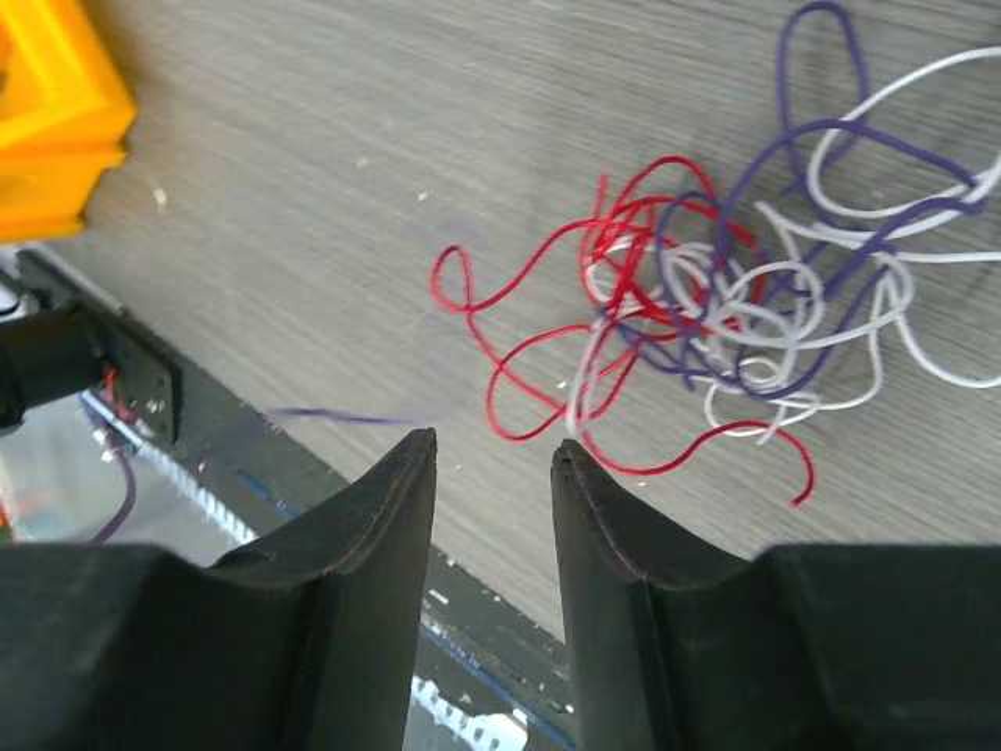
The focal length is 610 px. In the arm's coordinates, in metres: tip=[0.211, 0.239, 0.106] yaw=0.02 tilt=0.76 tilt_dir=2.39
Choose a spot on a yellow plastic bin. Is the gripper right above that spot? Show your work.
Yellow plastic bin: at (55, 110)
Spot straight below the gripper: (636, 350)
Offset right in the picture ≈ -0.285 m
Offset up in the picture ≈ 0.081 m
Picture right, in the arm's axes = (cos(yaw), sin(yaw)) = (cos(0.02), sin(0.02)) = (1.000, 0.020)
Picture up, in the arm's axes = (-sin(yaw), cos(yaw)) = (-0.020, 1.000)
Move = offset right × picture right + offset up × picture up = -0.285 × (1.000, 0.020) + 0.081 × (-0.020, 1.000) = (-0.287, 0.075) m
Target = tip + move = (0.211, 0.239) + (-0.287, 0.075) = (-0.076, 0.314) m
Length of the move = √((-0.287)² + 0.075²) = 0.297 m
Lined up (within 0.02 m)? 0.297 ≥ 0.02, so no
